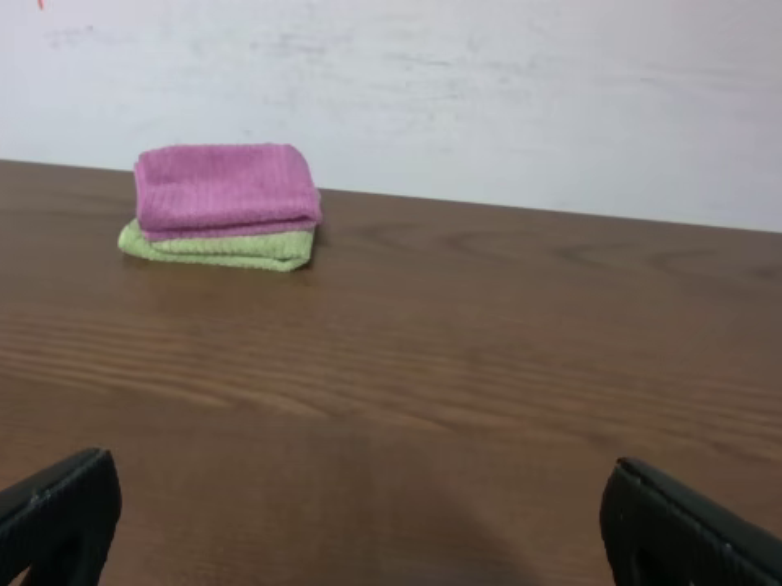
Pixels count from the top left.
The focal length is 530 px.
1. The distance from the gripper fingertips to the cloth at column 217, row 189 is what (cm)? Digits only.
41.3
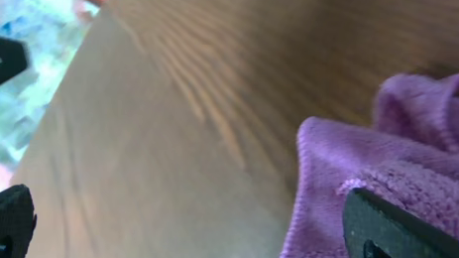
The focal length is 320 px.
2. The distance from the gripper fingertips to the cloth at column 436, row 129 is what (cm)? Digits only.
10.5
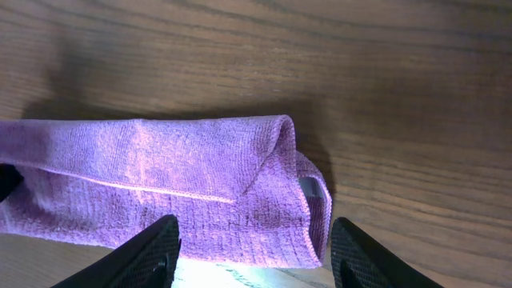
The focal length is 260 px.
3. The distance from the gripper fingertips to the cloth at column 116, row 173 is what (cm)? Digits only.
15.6
